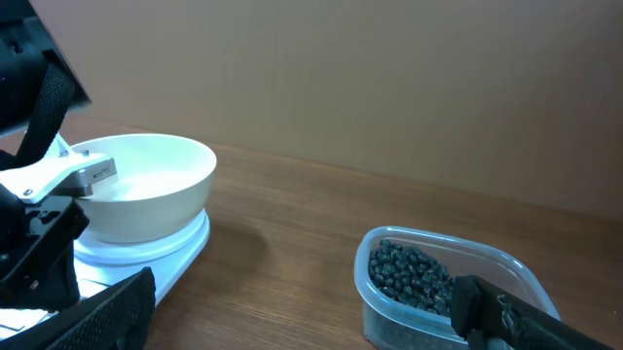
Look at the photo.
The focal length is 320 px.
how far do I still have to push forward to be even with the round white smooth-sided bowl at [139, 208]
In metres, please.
Roughly 0.17 m
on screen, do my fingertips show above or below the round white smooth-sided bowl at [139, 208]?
Below
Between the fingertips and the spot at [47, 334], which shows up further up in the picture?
The fingertips
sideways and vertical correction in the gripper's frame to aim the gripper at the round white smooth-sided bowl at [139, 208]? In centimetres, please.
Left 15 cm, down 7 cm
